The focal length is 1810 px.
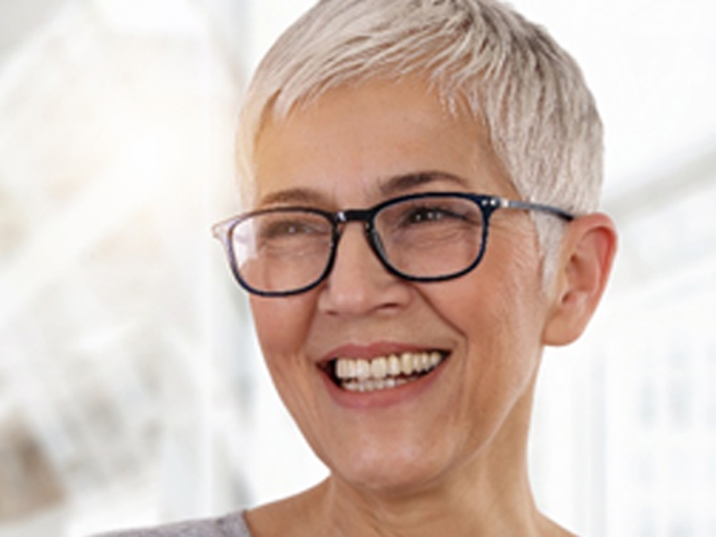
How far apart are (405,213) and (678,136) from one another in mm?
731

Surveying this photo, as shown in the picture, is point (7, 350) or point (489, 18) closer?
point (489, 18)

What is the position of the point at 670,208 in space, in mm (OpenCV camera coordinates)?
(214, -41, 1284)

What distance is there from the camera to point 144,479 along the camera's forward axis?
1817 mm

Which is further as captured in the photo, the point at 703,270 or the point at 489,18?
the point at 703,270

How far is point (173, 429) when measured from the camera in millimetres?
1878

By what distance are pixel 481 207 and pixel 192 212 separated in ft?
3.70

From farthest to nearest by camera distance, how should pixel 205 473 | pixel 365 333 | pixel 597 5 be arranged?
pixel 205 473
pixel 597 5
pixel 365 333

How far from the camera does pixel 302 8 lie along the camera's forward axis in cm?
112

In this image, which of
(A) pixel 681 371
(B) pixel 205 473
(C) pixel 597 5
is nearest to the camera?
(C) pixel 597 5

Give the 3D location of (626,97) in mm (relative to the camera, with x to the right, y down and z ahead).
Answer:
(177, -113, 1228)

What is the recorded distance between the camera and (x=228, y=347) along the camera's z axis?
6.02ft

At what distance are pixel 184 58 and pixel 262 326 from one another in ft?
3.61

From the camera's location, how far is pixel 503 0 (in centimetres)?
79

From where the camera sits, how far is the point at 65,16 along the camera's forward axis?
70.3 inches

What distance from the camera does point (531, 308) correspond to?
2.34 feet

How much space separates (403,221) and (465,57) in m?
0.07

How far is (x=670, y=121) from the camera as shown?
140 centimetres

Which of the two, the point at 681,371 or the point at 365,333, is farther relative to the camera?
the point at 681,371

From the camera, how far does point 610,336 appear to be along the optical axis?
4.13 ft

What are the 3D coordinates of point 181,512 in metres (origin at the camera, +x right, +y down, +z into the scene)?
(-0.17, 0.24, 1.77)

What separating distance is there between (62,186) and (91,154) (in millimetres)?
52

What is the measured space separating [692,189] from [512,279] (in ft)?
2.58
